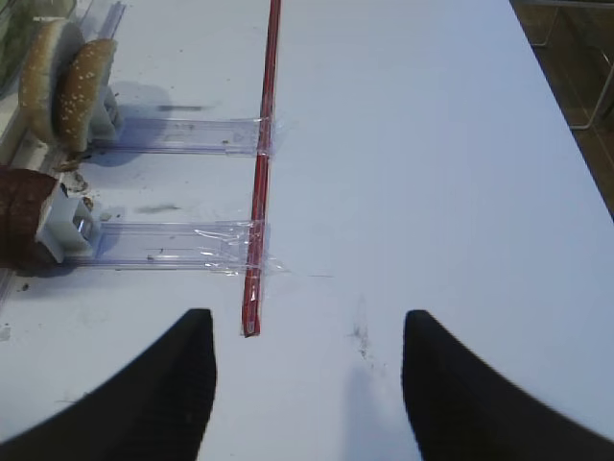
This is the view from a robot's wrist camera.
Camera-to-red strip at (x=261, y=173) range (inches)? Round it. It's 14 in away.
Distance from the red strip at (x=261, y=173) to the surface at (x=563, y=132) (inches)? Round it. The distance is about 10 in.
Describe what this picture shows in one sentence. Two dark gripper fingers reach over a mostly empty white table with a red strip down it, clear plastic strips, and some bun-like brown and tan objects at the left edge.
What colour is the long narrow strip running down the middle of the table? The long narrow strip is red.
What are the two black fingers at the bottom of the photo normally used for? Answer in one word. Gripping
